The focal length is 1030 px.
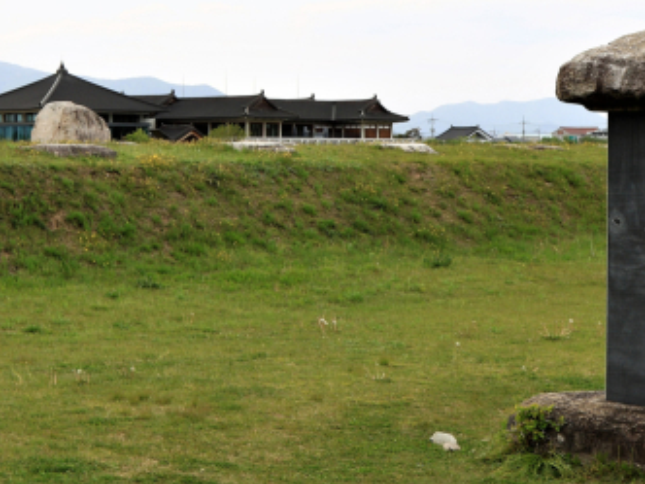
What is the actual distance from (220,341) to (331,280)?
6.17 metres

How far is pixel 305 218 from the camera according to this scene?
26347mm

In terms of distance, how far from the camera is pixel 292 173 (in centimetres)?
2913

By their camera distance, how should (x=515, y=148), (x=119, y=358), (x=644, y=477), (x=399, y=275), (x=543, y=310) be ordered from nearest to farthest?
(x=644, y=477), (x=119, y=358), (x=543, y=310), (x=399, y=275), (x=515, y=148)

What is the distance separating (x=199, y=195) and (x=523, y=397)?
1569cm

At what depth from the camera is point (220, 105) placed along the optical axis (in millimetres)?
73372

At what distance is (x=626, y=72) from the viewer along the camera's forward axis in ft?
28.6

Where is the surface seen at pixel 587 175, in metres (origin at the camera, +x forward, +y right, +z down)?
(34.93, 9.12, -2.28)

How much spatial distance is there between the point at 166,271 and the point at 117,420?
1130cm

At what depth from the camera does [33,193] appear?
2368cm

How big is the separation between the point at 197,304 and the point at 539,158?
2152 centimetres

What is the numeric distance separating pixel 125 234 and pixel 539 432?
15.6 meters

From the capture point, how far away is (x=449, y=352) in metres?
14.6

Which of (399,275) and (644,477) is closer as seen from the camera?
(644,477)

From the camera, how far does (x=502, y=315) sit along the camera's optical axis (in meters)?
18.1

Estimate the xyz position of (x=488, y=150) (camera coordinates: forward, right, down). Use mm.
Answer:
(39078, 6335, -3490)

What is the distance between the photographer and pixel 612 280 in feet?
30.6

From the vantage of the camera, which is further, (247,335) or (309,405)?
(247,335)

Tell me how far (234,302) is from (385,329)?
3799mm

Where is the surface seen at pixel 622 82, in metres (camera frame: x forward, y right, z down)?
(8.74, 2.59, -1.38)

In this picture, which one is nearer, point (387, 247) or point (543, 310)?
point (543, 310)

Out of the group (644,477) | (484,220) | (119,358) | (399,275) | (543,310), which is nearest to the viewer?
(644,477)

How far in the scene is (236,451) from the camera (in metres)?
9.45
